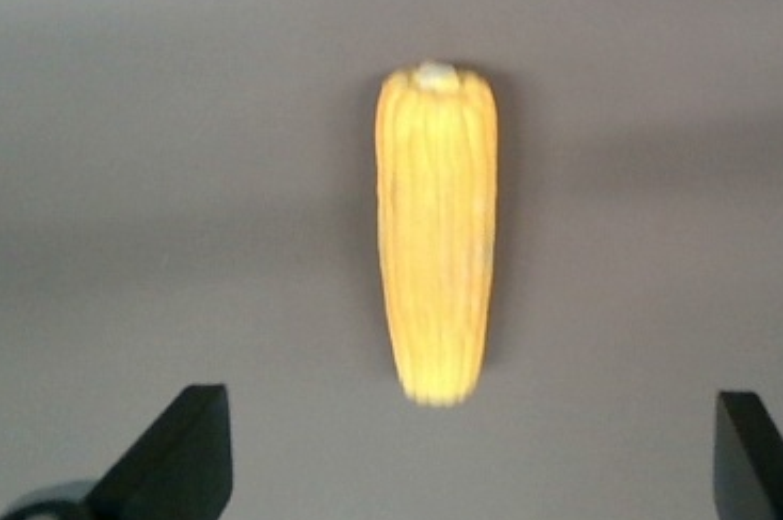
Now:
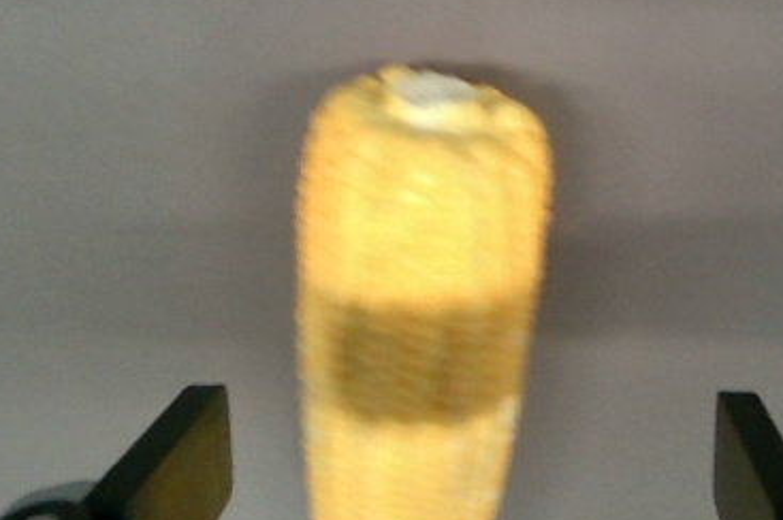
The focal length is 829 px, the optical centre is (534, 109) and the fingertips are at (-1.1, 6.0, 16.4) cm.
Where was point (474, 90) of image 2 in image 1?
[455, 70]
